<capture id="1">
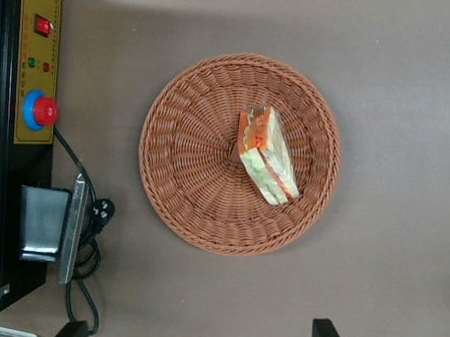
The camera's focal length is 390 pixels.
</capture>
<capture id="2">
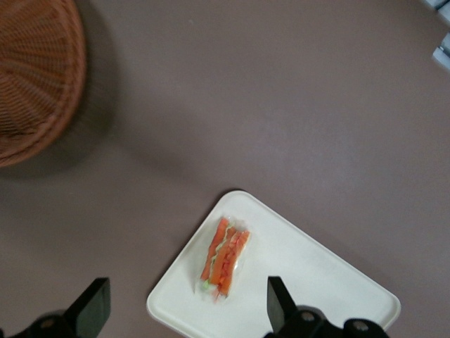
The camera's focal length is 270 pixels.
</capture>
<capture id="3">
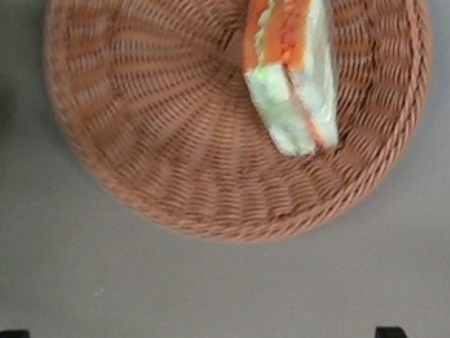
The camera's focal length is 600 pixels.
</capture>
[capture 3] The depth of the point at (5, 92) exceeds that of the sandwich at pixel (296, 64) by 0.153m.
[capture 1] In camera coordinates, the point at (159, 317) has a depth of 0.645m.
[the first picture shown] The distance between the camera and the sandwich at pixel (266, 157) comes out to 0.493m.
